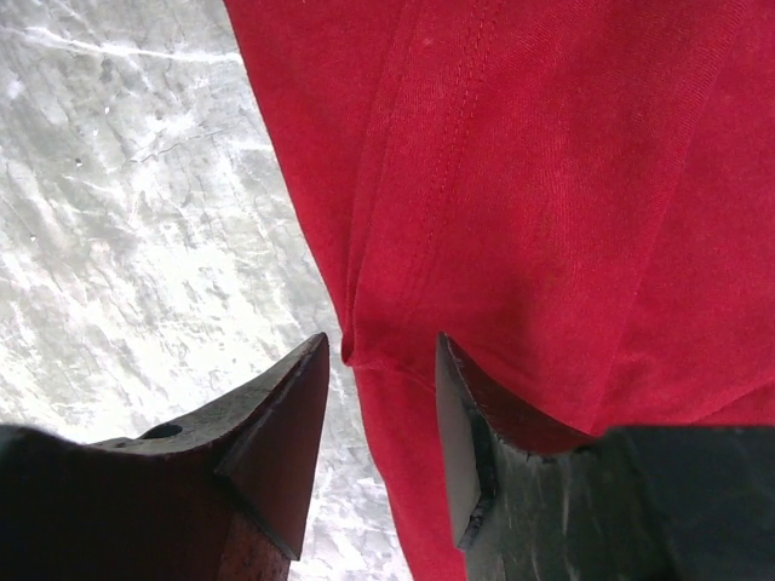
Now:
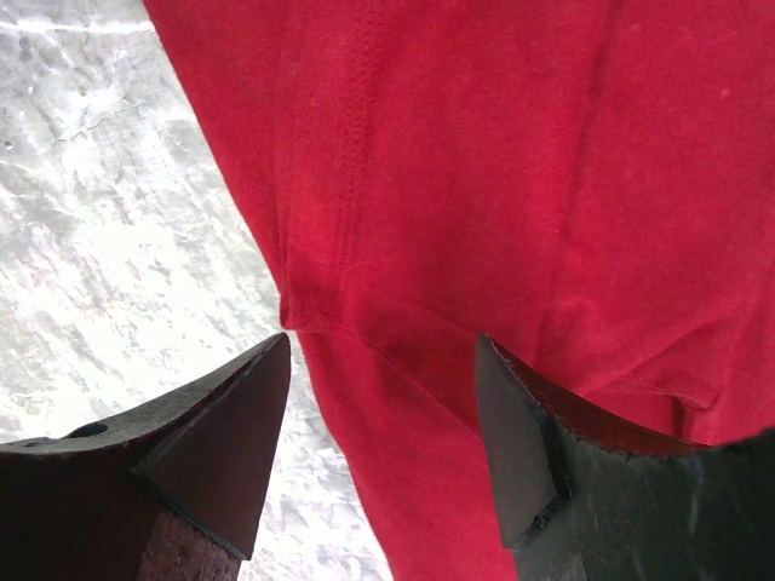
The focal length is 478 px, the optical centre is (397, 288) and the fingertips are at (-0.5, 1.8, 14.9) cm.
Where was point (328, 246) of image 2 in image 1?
[397, 287]
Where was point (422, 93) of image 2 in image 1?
[513, 149]
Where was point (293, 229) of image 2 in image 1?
[365, 268]
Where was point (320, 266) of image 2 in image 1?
[386, 305]
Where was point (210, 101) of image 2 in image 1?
[290, 136]
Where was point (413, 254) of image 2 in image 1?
[484, 301]
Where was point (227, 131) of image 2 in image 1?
[305, 167]
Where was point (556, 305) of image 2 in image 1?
[620, 360]
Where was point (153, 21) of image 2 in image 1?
[241, 53]
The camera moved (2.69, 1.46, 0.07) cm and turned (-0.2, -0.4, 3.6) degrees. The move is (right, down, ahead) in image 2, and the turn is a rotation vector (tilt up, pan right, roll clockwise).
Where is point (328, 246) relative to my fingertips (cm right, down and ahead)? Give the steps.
In image 1: (397, 287)
Lens distortion: small
Corrected for the turn = (397, 287) rotated by (0.2, 0.4, -3.6) degrees = (400, 285)
Disparity in x = 400 - 328 = 72 px
Pixels from centre = 400 - 397 = 3 px
Depth = (focal length * move right - pixels from centre * move ahead) / disparity = (478 * 2.69 - 3 * 0.07) / 72 = (1285.82 - 0.21) / 72 = 1285.61 / 72 = 17.9 cm
Right of the camera = (x - centre x) * depth / focal length = (328 - 397) * 17.9 / 478 = -2.6 cm
Down from the camera = (y - centre y) * depth / focal length = (246 - 288) * 17.9 / 478 = -1.6 cm
From the fingertips = (right, down, depth) - fingertips = (-2.6, -1.6, 17.9) - (-0.5, 1.8, 14.9) = (-2.1, -3.4, 3.0) cm
Between the fingers? no
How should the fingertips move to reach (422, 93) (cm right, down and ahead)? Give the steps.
In image 1: (513, 149)
Lens distortion: small
Corrected for the turn = (513, 149) rotated by (0.2, 0.4, -3.6) degrees = (508, 140)
Disparity in x = 508 - 422 = 86 px
Pixels from centre = 508 - 397 = 111 px
Depth = (focal length * move right - pixels from centre * move ahead) / disparity = (478 * 2.69 - 111 * 0.07) / 86 = (1285.82 - 7.77) / 86 = 1278.05 / 86 = 14.9 cm
Right of the camera = (x - centre x) * depth / focal length = (422 - 397) * 14.9 / 478 = 0.8 cm
Down from the camera = (y - centre y) * depth / focal length = (93 - 288) * 14.9 / 478 = -6.1 cm
From the fingertips = (right, down, depth) - fingertips = (0.8, -6.1, 14.9) - (-0.5, 1.8, 14.9) = (1.3, -7.9, 0.0) cm
Between the fingers? no
